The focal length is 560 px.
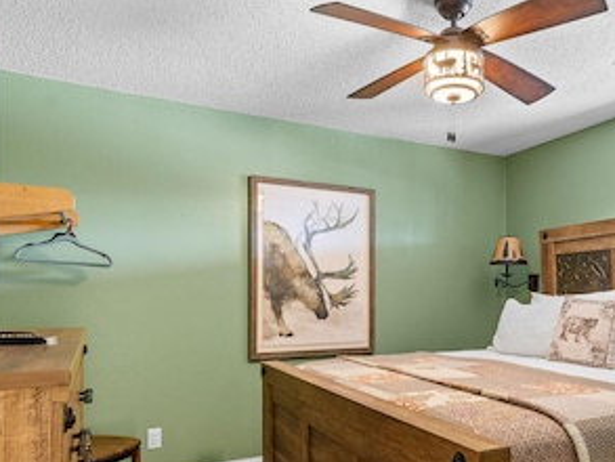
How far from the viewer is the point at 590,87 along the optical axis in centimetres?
317

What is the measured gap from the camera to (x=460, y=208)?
14.9 ft

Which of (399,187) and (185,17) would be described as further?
(399,187)

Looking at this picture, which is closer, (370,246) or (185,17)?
(185,17)

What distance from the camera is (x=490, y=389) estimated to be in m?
1.92

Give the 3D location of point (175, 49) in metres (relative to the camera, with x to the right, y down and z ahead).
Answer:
(-0.61, -0.88, 3.09)

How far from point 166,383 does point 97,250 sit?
875mm

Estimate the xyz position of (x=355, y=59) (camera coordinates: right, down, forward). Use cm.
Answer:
(28, -87, 302)

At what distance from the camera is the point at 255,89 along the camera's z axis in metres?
3.51

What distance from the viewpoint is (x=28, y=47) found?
10.5 ft

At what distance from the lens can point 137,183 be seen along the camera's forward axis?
12.1 ft

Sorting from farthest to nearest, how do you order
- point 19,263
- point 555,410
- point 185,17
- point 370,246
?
point 370,246, point 19,263, point 185,17, point 555,410

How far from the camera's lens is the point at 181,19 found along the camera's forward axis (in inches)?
110

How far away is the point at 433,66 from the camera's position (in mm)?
2200

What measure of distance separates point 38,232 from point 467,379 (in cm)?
251

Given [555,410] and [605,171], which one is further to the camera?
[605,171]

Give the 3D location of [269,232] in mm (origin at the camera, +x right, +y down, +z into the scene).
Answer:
(-217, 24, 3895)

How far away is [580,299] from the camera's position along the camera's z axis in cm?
286

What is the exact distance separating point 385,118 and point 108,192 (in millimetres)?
1788

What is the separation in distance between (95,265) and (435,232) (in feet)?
7.91

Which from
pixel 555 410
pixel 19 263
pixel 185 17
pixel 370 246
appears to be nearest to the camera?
pixel 555 410

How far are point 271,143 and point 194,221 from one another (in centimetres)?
75

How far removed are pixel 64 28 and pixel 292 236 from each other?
1.69m
